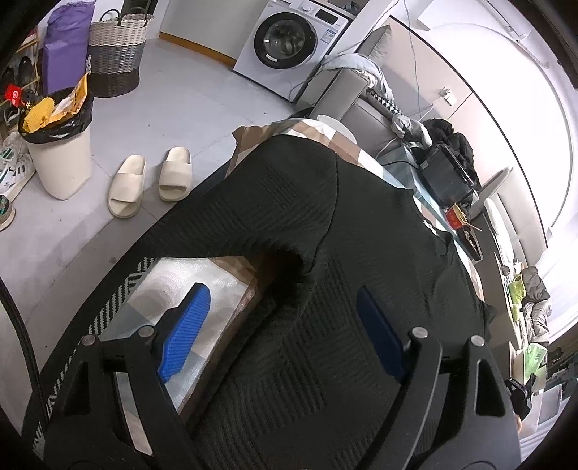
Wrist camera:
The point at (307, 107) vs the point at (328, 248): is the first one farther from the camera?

Yes.

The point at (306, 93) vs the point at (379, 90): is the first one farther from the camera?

Yes.

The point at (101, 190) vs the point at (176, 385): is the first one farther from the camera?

Yes.

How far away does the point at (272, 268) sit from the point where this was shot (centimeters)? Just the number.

20.5

